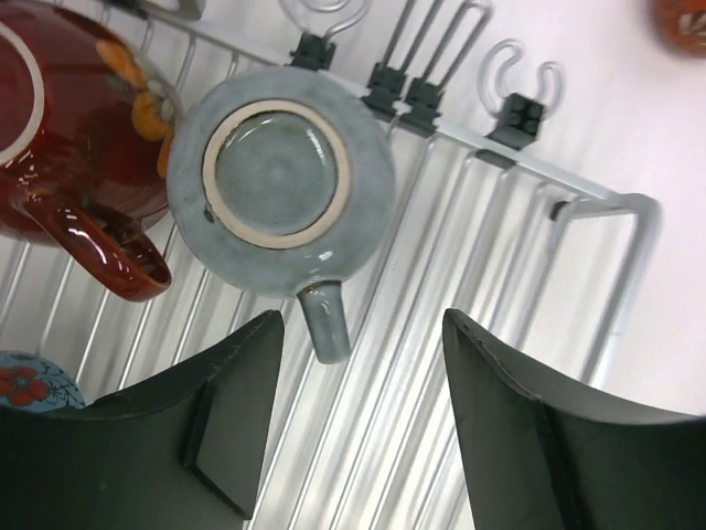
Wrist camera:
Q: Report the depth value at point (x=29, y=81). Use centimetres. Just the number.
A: 14.9
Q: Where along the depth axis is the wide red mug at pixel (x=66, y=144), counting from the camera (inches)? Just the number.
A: 6.2
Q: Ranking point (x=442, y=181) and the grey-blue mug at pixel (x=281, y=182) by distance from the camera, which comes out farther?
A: point (x=442, y=181)
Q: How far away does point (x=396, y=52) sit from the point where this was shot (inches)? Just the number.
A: 11.3
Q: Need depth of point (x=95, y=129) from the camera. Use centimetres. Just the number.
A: 16.5
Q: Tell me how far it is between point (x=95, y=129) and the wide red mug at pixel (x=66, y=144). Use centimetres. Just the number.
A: 1.2
